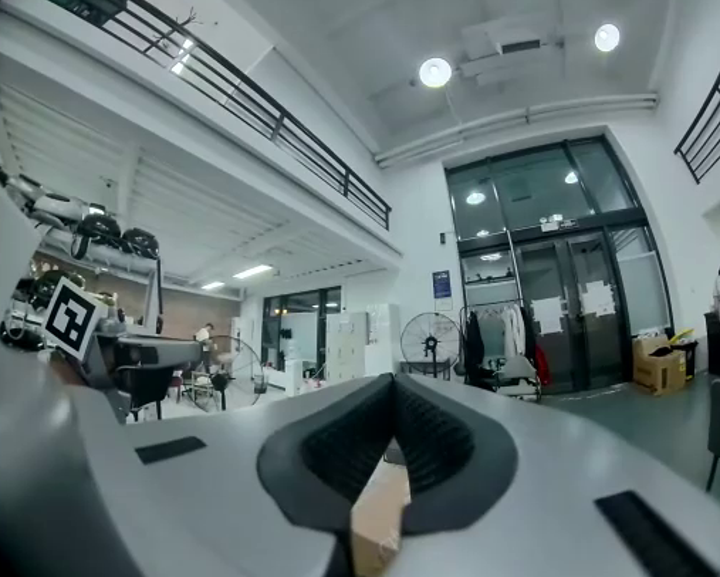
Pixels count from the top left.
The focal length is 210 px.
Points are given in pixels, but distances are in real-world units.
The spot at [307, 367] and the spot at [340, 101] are 5811mm apart.
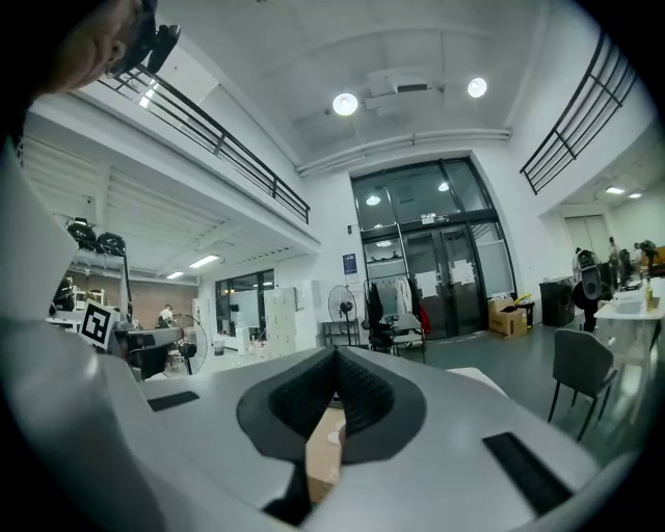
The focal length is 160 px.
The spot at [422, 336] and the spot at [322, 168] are 4597mm apart.
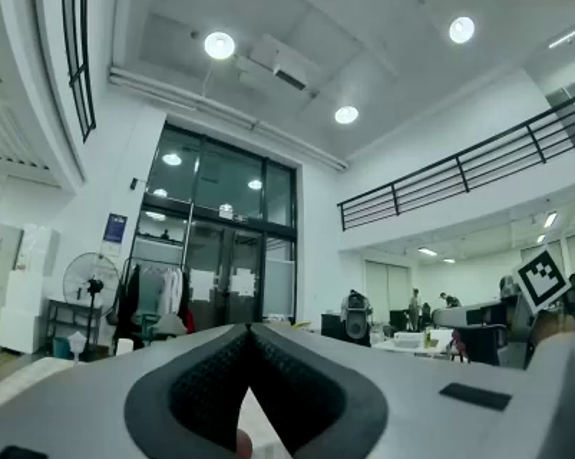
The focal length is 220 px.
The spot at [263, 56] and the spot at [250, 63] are 297mm apart.
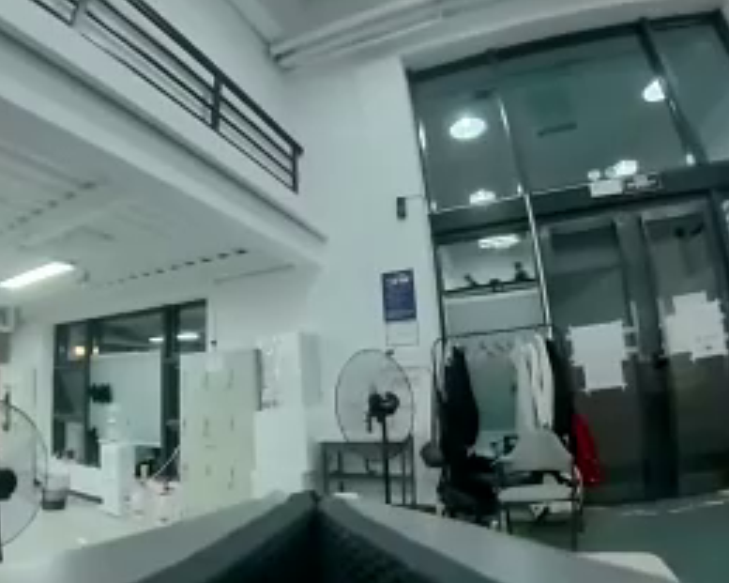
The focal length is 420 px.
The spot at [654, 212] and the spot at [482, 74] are 2290mm apart.
